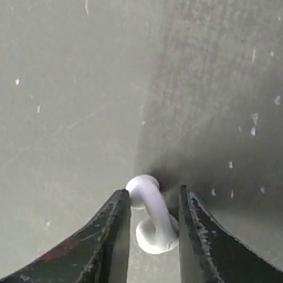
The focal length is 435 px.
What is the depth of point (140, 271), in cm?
17.8
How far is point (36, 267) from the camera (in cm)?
8.2
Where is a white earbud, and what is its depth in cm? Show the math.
Position in the image: (155, 223)
Opposite edges: (145, 174), (162, 254)
Apparent size = √((162 - 145)² + (254 - 174)²) = 82 px
Real size ≈ 3.0 cm
Distance from the camera = focal length × real size / apparent size = 435 × 3.0 / 82 = 15.9 cm
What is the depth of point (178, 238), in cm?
15.4
